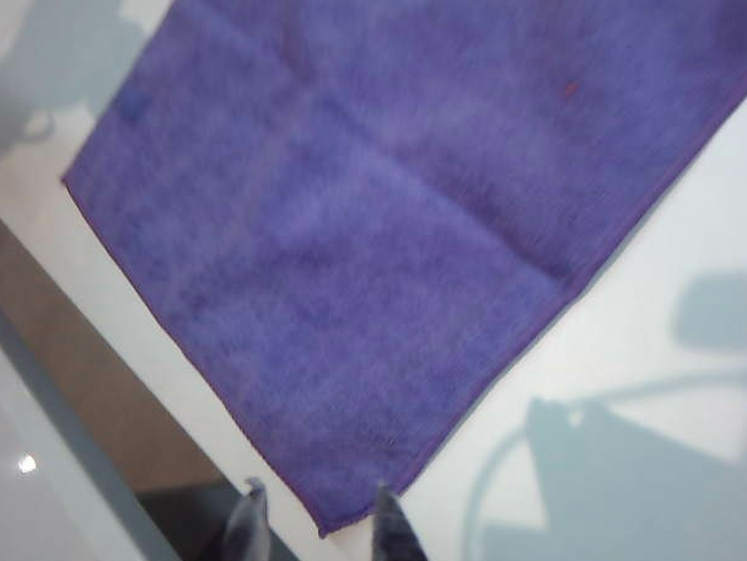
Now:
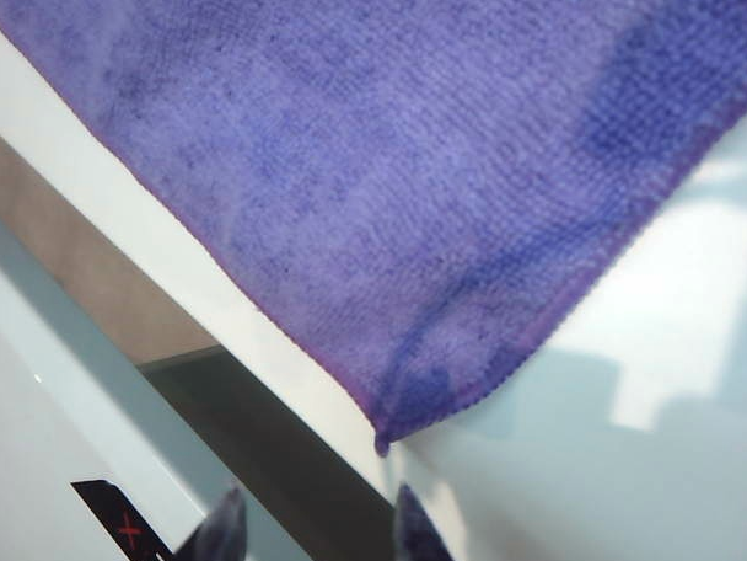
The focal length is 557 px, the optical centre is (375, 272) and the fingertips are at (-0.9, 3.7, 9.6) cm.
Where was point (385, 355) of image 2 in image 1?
[330, 479]
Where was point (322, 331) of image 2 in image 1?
[293, 462]
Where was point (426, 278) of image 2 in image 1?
[358, 434]
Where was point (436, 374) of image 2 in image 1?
[359, 493]
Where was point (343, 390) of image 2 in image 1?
[299, 503]
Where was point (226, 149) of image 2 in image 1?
[252, 347]
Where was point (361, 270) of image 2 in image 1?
[324, 425]
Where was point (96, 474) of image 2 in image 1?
out of view
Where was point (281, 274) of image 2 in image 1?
[274, 424]
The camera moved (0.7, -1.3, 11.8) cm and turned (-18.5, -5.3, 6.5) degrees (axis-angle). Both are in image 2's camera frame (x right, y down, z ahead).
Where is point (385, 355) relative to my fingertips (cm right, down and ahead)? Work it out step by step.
Same point in image 1: (330, 479)
Lens distortion: small
Corrected for the turn = (330, 479) rotated by (18.5, 5.3, -6.5) degrees = (395, 291)
Parallax in y = 291 - 355 = -64 px
Pixels from centre = 291 - 272 = 19 px
Depth = (focal length × move down - pixels from centre × move ahead) / parallax = (557 × (-1.3) - 19 × 11.8) / (-64) = (-724.1 - 224.2) / (-64) = -948.3 / (-64) = 14.8 cm
Right of the camera = (x - centre x) × depth / focal length = (385 - 375) × 14.8 / 557 = 0.3 cm
Down from the camera = (y - centre y) × depth / focal length = (355 - 272) × 14.8 / 557 = 2.2 cm
From the fingertips = (right, down, depth) - fingertips = (0.3, 2.2, 14.8) - (-0.9, 3.7, 9.6) = (1.2, -1.5, 5.2) cm
Is that point where the fingertips would close? no
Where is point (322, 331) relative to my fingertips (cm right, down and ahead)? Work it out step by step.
Same point in image 1: (293, 462)
Lens distortion: small
Corrected for the turn = (293, 462) rotated by (18.5, 5.3, -6.5) degrees = (359, 279)
Parallax in y = 279 - 331 = -52 px
Pixels from centre = 279 - 272 = 7 px
Depth = (focal length × move down - pixels from centre × move ahead) / parallax = (557 × (-1.3) - 7 × 11.8) / (-52) = (-724.1 - 82.6) / (-52) = -806.7 / (-52) = 15.5 cm
Right of the camera = (x - centre x) × depth / focal length = (322 - 375) × 15.5 / 557 = -1.5 cm
Down from the camera = (y - centre y) × depth / focal length = (331 - 272) × 15.5 / 557 = 1.6 cm
From the fingertips = (right, down, depth) - fingertips = (-1.5, 1.6, 15.5) - (-0.9, 3.7, 9.6) = (-0.6, -2.1, 5.9) cm
Is that point where the fingertips would close? no
